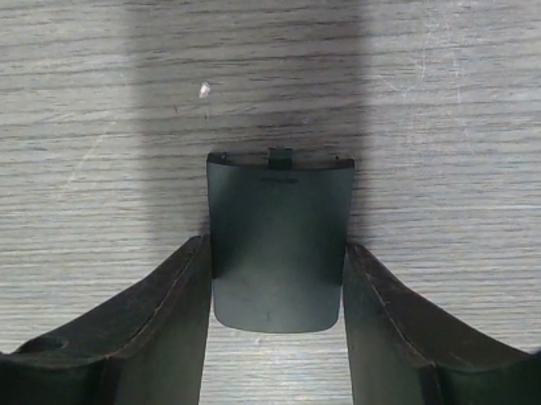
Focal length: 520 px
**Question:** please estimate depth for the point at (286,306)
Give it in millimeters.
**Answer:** 151 millimeters

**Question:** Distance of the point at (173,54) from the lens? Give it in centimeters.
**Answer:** 12.4 centimeters

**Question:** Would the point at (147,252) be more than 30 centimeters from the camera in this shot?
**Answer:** No

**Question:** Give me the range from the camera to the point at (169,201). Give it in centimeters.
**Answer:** 14.5 centimeters

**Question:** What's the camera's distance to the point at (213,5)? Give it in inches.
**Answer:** 4.6 inches

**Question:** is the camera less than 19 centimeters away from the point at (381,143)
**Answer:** Yes

